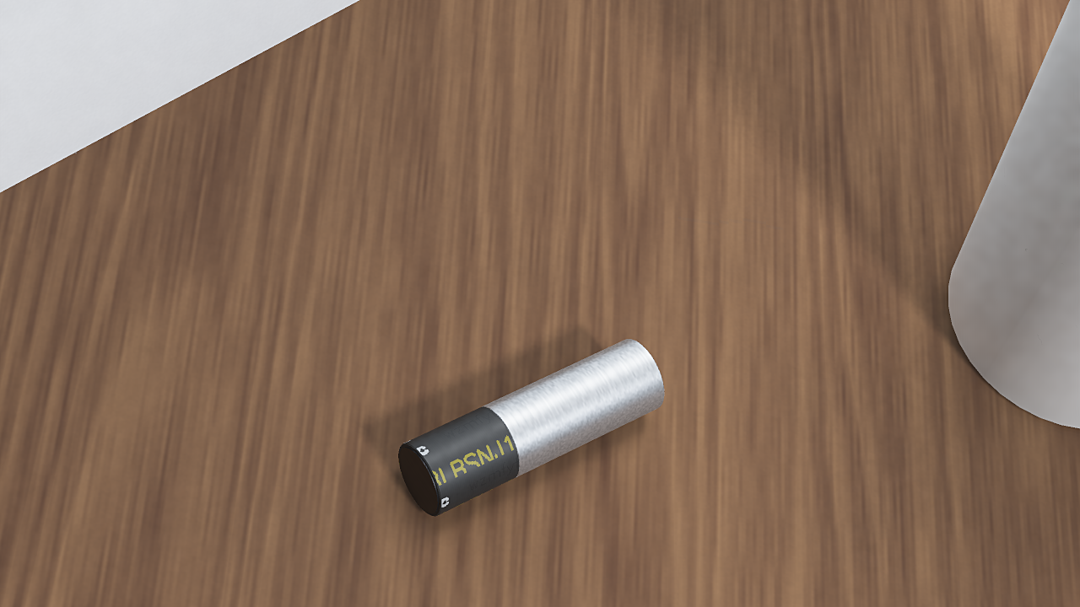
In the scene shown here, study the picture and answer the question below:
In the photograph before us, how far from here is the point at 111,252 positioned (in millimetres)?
450

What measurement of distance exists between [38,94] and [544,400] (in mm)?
107

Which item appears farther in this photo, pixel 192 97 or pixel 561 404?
pixel 192 97

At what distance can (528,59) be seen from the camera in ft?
1.62

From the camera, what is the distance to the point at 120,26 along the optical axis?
43.7 centimetres

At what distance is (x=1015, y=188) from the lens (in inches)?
17.31

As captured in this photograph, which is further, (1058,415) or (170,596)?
(1058,415)

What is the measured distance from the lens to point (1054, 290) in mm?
439

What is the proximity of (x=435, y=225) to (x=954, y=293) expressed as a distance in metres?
0.10

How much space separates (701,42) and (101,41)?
0.13 m

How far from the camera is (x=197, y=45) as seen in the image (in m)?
0.46

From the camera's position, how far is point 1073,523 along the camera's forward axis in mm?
461

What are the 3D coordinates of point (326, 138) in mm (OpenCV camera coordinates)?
(-42, -33, 474)

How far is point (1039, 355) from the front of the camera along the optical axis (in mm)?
455

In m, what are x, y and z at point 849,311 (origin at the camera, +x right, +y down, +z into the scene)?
(0.061, 0.002, 0.477)

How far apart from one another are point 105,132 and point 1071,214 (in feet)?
0.60

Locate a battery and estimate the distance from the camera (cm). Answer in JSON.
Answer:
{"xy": [531, 427], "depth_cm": 43.2}

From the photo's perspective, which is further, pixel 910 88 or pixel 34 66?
pixel 910 88
